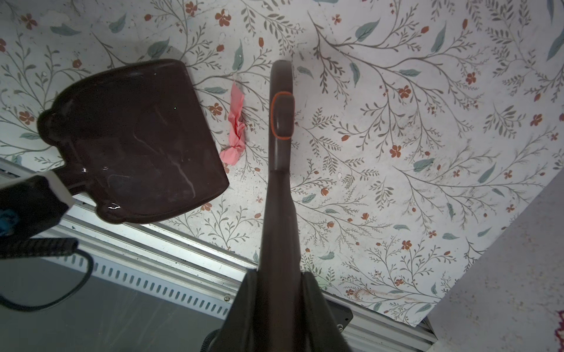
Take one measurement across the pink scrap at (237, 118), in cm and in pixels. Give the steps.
Physical span ≈ 9.2 cm
Edges: (230, 164), (242, 92)
Span in pixels = √((242 − 230)² + (164 − 92)²) = 73 px
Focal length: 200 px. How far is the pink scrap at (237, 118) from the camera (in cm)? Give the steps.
Distance = focal length × physical span / span in pixels = 200 × 9.2 / 73 = 25.2 cm
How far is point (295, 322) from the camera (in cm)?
7.2
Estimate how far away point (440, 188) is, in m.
0.310
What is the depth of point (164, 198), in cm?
25.0
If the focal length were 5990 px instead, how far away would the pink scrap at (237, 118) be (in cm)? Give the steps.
Distance = focal length × physical span / span in pixels = 5990 × 9.2 / 73 = 754.9 cm
